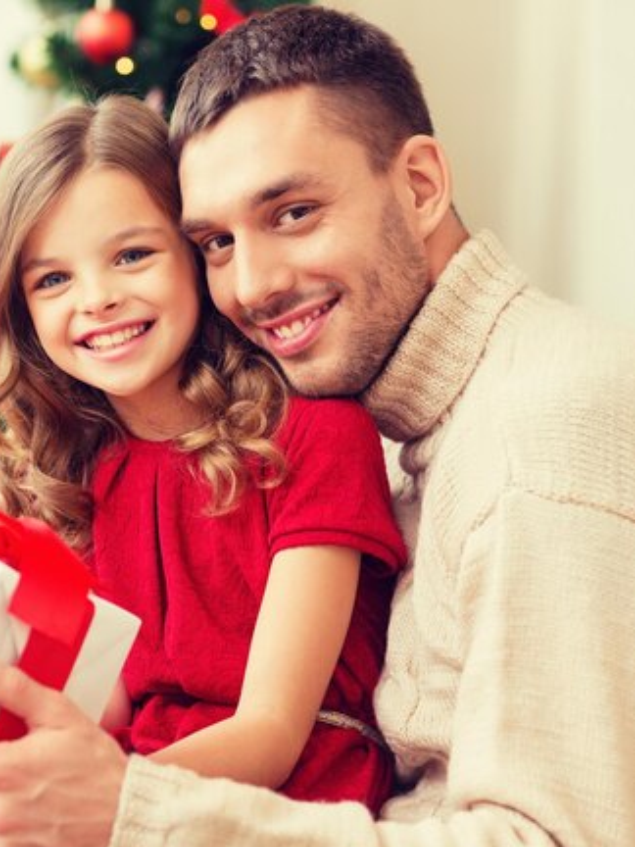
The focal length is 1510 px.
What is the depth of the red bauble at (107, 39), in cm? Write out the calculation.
Edges: (73, 35), (134, 35)
Real span ≈ 8.5 cm
Span in the image = 134 − 73 = 61 px
Depth = focal length × real span ÷ span in the image = 1510 × 8.5 ÷ 61 = 210.4 cm
